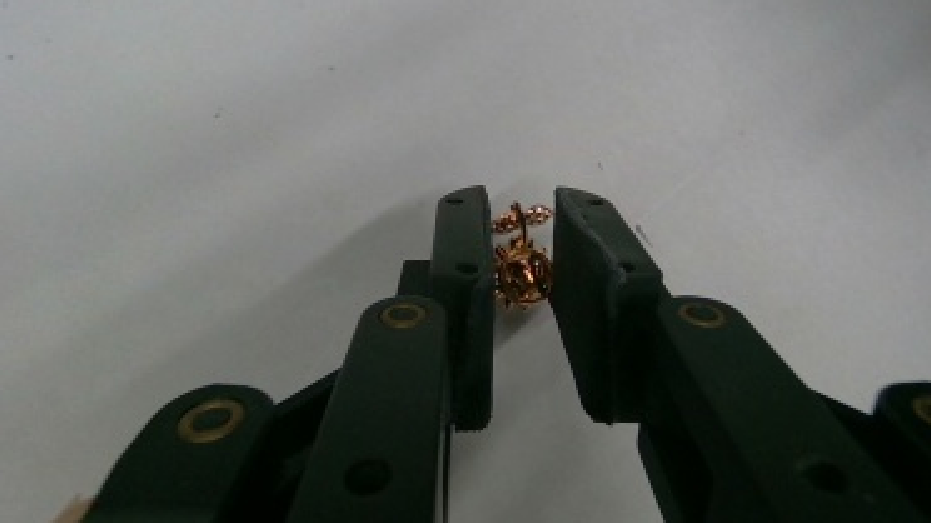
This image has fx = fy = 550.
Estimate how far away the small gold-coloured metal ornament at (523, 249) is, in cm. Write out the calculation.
Real size ≈ 1.8 cm
Edge pixels: (523, 211), (523, 306)
Apparent size = 306 − 211 = 95 px
Depth = focal length × real size ÷ apparent size = 550 × 1.8 ÷ 95 = 10.4 cm
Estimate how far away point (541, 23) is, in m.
0.13
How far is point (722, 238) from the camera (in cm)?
13.2
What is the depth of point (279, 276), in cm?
10.6
